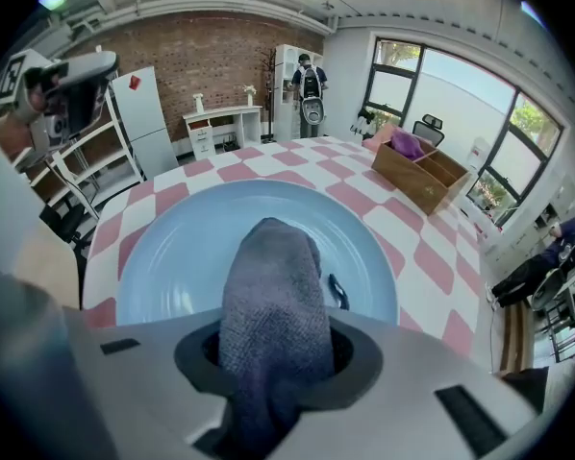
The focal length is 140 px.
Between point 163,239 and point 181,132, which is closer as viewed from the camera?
point 163,239

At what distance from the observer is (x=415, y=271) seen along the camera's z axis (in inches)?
6.04

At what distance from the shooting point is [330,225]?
176 millimetres

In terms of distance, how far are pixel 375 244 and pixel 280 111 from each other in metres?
3.255

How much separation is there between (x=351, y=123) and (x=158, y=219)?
3.765 m

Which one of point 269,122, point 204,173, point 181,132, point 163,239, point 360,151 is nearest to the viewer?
point 163,239

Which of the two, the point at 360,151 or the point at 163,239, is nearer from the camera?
the point at 163,239

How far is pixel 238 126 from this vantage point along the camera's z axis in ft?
6.814

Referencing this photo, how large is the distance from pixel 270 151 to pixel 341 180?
0.202 meters

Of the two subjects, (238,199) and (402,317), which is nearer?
(402,317)

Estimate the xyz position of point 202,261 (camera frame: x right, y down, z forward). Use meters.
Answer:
(-0.092, 0.034, 0.141)

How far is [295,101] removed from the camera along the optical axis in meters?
2.400

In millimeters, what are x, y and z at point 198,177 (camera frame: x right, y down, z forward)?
(-180, -108, 257)

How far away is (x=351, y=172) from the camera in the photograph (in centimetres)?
31.1

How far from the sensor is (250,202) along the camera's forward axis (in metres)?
0.190

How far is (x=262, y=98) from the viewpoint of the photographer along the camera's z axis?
2.221 m

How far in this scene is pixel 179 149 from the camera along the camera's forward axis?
200.3 centimetres

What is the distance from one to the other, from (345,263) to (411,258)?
0.113 m

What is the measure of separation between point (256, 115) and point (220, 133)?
0.736 meters

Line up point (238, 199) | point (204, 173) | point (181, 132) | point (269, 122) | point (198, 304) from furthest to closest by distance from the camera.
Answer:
point (269, 122)
point (181, 132)
point (204, 173)
point (238, 199)
point (198, 304)

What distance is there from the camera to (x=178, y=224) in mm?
152

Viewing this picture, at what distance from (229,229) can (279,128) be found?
10.619 feet

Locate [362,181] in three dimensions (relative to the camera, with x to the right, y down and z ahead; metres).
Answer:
(0.161, -0.104, 0.287)
